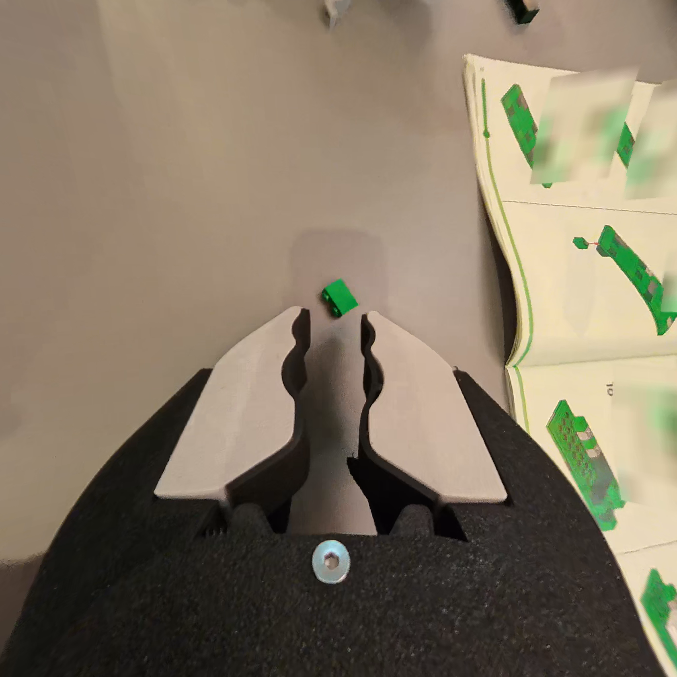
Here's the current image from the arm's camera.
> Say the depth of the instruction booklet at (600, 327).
175 mm.
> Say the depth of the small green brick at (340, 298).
156 mm.
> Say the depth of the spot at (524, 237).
180 mm.
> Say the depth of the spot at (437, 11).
201 mm.
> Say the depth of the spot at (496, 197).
187 mm.
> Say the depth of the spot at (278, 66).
174 mm.
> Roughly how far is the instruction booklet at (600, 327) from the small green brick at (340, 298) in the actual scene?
141 mm.
